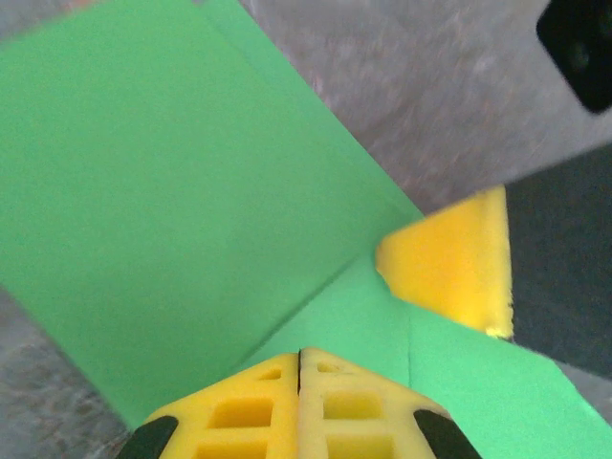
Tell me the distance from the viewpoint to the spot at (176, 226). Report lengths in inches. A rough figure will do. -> 4 inches
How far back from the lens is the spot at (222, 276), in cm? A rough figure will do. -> 11 centimeters
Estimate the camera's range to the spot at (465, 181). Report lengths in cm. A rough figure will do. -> 18 centimeters
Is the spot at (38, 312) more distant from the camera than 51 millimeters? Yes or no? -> Yes
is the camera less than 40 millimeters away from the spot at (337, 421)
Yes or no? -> No
